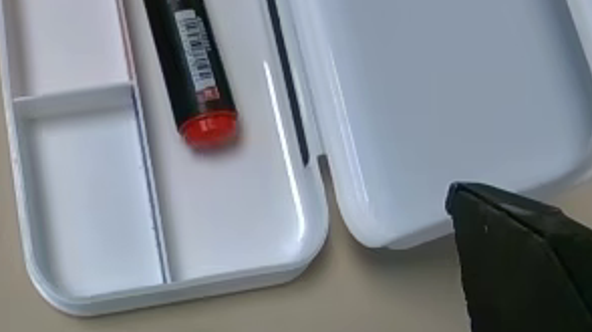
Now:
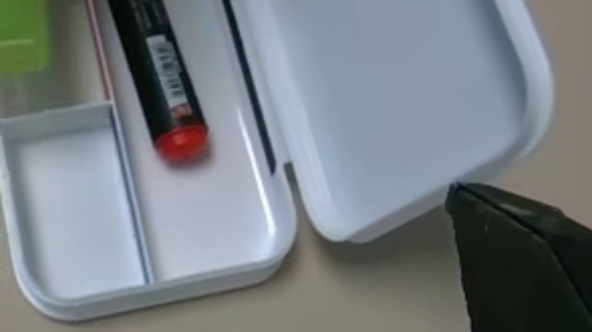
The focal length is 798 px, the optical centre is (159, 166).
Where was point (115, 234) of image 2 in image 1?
[134, 226]
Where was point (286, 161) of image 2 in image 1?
[321, 154]
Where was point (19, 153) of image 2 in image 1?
[33, 135]
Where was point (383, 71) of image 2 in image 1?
[433, 64]
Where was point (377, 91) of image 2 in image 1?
[425, 86]
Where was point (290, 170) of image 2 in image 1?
[325, 163]
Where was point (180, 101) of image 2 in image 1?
[207, 84]
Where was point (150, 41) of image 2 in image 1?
[178, 16]
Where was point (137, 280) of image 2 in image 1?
[156, 278]
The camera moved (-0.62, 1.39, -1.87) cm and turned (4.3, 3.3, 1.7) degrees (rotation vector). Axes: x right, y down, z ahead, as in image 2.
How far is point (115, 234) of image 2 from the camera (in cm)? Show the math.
Match in image 1: (134, 226)
Lens distortion: small
With the camera's turn undone = (134, 226) rotated by (-4.3, -3.3, -1.7) degrees = (90, 288)
Disparity in y = 288 - 234 = 54 px
Pixels from centre = 288 - 166 = 122 px
Depth = (focal length * move down - pixels from centre * move ahead) / disparity = (798 * 1.39 - 122 * (-1.87)) / 54 = (1109.22 - (-228.14)) / 54 = 1337.36 / 54 = 24.8 cm
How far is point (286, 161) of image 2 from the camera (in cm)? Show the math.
Match in image 1: (321, 154)
Lens distortion: small
With the camera's turn undone = (321, 154) rotated by (-4.3, -3.3, -1.7) degrees = (274, 210)
Disparity in y = 210 - 161 = 49 px
Pixels from centre = 210 - 166 = 44 px
Depth = (focal length * move down - pixels from centre * move ahead) / disparity = (798 * 1.39 - 44 * (-1.87)) / 49 = (1109.22 - (-82.28)) / 49 = 1191.5 / 49 = 24.3 cm
